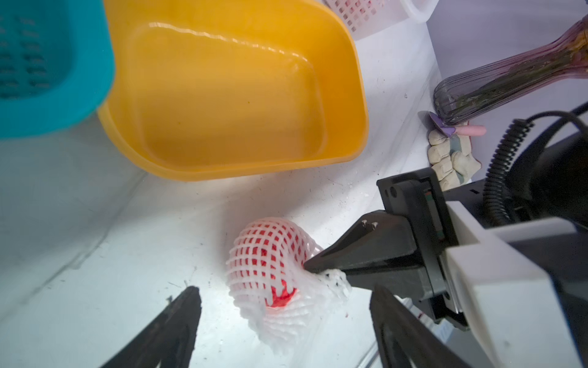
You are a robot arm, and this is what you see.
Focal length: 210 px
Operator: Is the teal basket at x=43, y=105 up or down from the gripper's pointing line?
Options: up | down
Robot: up
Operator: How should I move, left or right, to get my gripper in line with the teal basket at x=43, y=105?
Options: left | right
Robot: left
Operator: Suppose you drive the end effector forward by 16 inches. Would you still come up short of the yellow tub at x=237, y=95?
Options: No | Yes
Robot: No
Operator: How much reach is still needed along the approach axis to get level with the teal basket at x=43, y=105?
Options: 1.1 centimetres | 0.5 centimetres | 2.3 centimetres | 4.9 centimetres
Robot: 2.3 centimetres
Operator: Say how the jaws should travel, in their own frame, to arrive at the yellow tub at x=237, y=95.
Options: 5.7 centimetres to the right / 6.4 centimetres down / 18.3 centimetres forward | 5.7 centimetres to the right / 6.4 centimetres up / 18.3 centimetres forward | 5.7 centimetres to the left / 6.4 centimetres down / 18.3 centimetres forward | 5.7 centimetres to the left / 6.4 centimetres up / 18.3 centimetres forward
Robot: 5.7 centimetres to the left / 6.4 centimetres up / 18.3 centimetres forward
